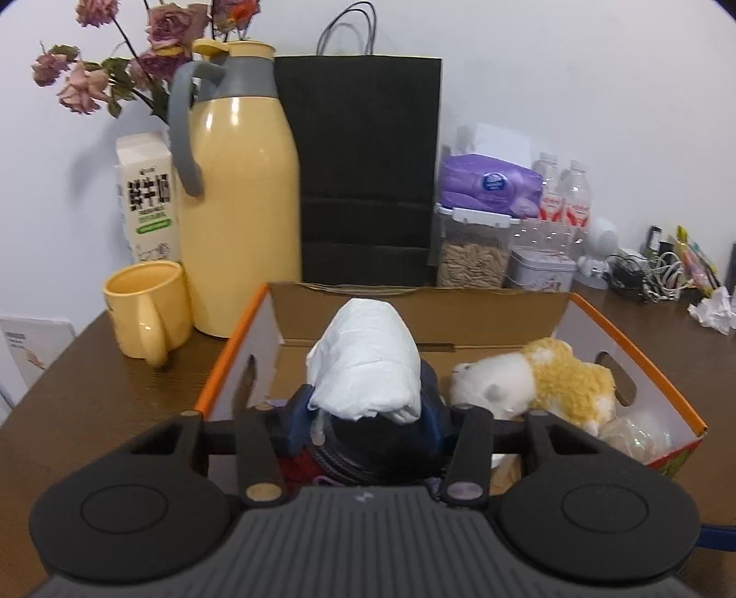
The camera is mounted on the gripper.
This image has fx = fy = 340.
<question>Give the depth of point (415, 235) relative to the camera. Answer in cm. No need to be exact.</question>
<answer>46 cm</answer>
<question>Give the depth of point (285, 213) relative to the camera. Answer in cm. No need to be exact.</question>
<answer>34 cm</answer>
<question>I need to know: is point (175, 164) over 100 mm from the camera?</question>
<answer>yes</answer>
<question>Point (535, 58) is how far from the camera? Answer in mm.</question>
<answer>428 mm</answer>
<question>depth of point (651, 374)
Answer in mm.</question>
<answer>206 mm</answer>
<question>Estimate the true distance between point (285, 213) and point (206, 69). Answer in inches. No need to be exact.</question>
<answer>7 in</answer>
